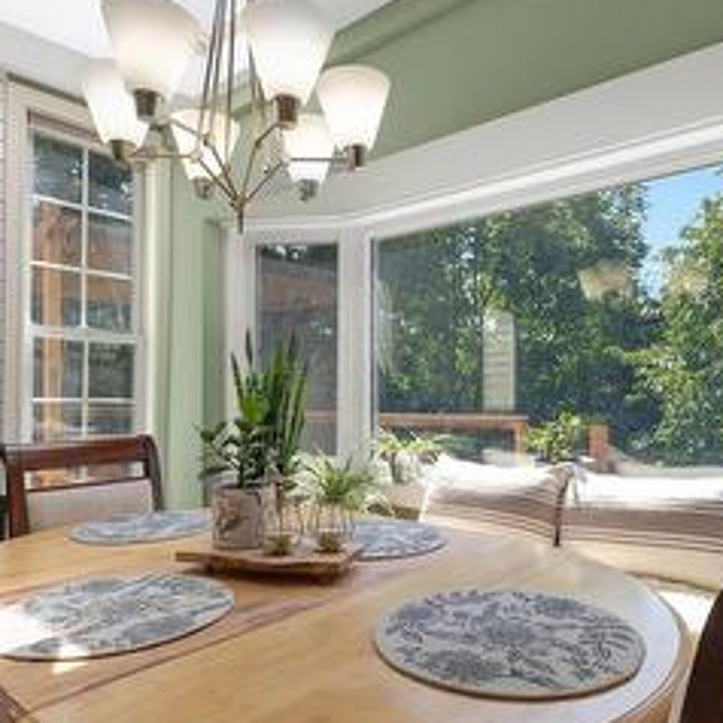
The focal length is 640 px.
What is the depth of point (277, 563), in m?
1.26
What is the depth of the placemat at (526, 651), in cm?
92.7
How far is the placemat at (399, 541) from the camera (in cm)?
157.2
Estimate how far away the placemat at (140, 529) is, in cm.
164.6
